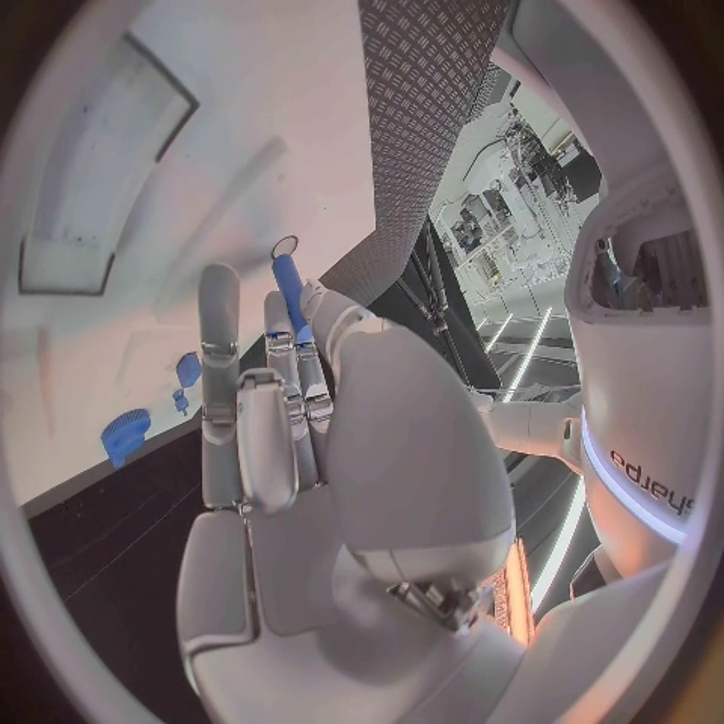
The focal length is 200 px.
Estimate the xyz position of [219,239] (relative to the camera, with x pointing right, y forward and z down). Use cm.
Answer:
(-7.1, 8.6, -5.1)

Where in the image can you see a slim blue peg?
(287, 282)

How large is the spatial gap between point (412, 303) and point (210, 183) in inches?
25.66

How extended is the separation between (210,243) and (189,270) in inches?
0.71

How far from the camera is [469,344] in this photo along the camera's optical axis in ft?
4.23

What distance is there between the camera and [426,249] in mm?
579

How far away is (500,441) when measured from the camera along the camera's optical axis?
0.37 m

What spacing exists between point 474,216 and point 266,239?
360.8cm

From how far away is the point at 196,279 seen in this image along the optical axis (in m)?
0.10

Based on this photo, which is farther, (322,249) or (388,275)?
(388,275)

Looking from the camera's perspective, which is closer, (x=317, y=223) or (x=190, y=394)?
(x=317, y=223)

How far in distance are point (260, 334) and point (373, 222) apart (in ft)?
0.55

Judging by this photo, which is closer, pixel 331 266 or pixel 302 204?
pixel 302 204

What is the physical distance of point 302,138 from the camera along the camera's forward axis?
0.242 ft

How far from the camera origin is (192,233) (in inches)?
2.75

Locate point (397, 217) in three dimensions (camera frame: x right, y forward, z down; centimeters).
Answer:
(5.4, 22.7, -14.3)

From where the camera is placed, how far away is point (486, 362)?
4.282 feet

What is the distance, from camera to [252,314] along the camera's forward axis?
7.00 inches
